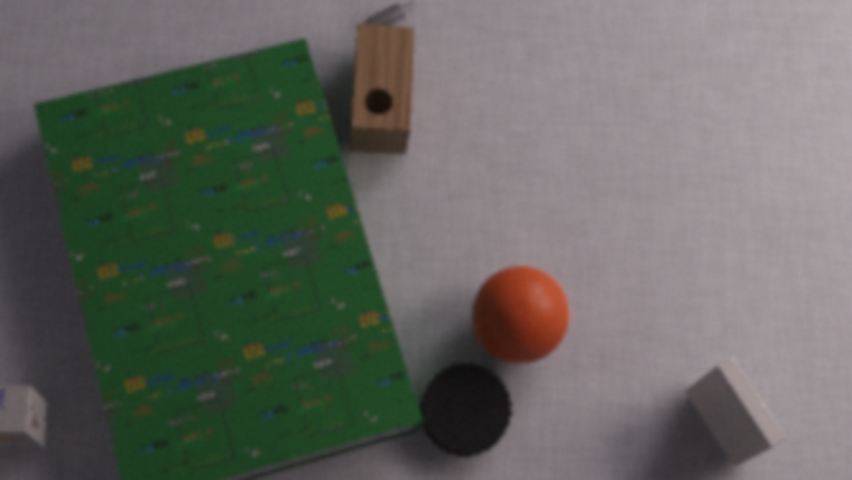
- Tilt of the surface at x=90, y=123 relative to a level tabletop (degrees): 0°
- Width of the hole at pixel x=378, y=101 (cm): 1.8 centimeters
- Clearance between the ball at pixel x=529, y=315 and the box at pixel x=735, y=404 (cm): 7.9 centimeters
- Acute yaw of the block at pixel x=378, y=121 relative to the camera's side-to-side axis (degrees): 88°
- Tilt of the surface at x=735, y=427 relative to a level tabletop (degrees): 90°
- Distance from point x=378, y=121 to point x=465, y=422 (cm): 18.3 centimeters
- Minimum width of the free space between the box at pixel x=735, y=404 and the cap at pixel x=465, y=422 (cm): 10.6 centimeters
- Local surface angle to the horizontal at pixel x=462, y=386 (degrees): 0°
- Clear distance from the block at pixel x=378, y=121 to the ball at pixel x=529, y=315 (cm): 9.7 centimeters
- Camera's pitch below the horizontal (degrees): 72°
